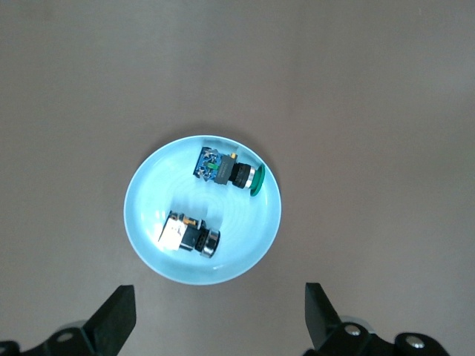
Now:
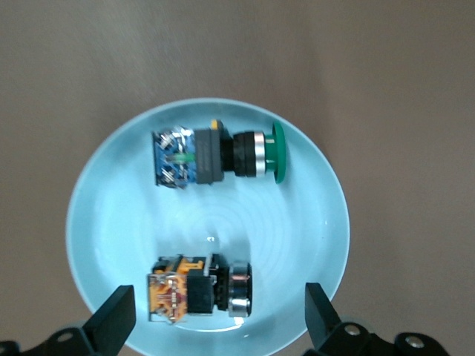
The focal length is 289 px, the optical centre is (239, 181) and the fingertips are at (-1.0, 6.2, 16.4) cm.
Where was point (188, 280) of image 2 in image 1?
[187, 228]
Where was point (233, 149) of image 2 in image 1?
[238, 171]
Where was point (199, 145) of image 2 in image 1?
[222, 163]
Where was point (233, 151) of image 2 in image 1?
[237, 172]
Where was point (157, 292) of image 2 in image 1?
[168, 229]
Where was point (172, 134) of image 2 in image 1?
[211, 152]
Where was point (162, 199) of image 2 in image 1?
[186, 180]
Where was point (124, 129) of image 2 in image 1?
[184, 139]
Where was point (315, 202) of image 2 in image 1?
[265, 212]
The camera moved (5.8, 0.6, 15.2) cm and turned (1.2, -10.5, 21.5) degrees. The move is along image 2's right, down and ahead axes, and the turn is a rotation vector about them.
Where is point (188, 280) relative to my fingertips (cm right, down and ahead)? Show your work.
Same point in image 1: (187, 228)
Lens distortion: small
With the camera's turn undone = (187, 228) rotated by (-1.2, 10.5, -21.5) degrees = (261, 240)
Shift in x = 261 - 188 = 73 px
Pixels from centre = 261 - 239 = 22 px
Depth = (focal length × move right - pixels from centre × move ahead) / shift = (289 × 5.8 - 22 × 15.2) / 73 = (1676.2 - 334.4) / 73 = 1341.8 / 73 = 18.4 cm
Right of the camera = (x - centre x) × depth / focal length = (188 - 239) × 18.4 / 289 = -3.2 cm
Down from the camera = (y - centre y) × depth / focal length = (280 - 181) × 18.4 / 289 = 6.3 cm
From the fingertips = (right, down, depth) - fingertips = (-3.2, 6.3, 18.4) - (-1.0, 6.2, 16.4) = (-2.2, 0.1, 2.0) cm
Between the fingers? no
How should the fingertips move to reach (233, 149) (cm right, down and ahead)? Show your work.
Same point in image 1: (238, 171)
Lens distortion: small
With the camera's turn undone = (238, 171) rotated by (-1.2, 10.5, -21.5) degrees = (288, 168)
Shift in x = 288 - 233 = 55 px
Pixels from centre = 288 - 239 = 49 px
Depth = (focal length × move right - pixels from centre × move ahead) / shift = (289 × 5.8 - 49 × 15.2) / 55 = (1676.2 - 744.8) / 55 = 931.4 / 55 = 16.9 cm
Right of the camera = (x - centre x) × depth / focal length = (233 - 239) × 16.9 / 289 = -0.4 cm
Down from the camera = (y - centre y) × depth / focal length = (149 - 181) × 16.9 / 289 = -1.9 cm
From the fingertips = (right, down, depth) - fingertips = (-0.4, -1.9, 16.9) - (-1.0, 6.2, 16.4) = (0.6, -8.1, 0.5) cm
Between the fingers? no
